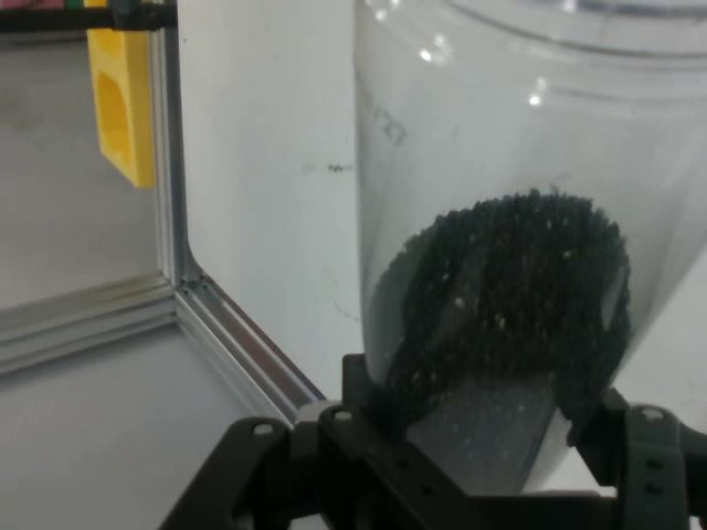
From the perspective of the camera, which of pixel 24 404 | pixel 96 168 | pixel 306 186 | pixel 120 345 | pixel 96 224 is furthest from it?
pixel 96 168

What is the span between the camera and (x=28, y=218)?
1.108 metres

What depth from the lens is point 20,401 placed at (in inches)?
30.82

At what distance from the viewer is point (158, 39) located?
771mm

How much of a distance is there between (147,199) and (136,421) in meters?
0.541

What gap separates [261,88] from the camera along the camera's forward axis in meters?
0.547

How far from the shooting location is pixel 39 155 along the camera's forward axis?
127.7 centimetres

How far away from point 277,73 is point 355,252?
0.506 ft

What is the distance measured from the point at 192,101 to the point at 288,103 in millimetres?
173

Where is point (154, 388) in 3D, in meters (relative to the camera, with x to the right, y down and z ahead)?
(-0.248, 0.154, 0.835)

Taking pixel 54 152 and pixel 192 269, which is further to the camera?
pixel 54 152

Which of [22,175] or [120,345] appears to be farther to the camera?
[22,175]

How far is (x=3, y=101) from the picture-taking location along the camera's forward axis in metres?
1.423

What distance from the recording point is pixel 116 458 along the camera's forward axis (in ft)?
2.414

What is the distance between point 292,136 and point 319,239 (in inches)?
3.31

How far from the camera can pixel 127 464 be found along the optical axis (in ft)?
2.403

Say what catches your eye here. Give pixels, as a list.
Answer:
- dark grains [508,298]
- cup [496,165]

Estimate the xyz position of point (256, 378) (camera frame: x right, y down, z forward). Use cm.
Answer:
(-11.9, 14.0, 82.2)
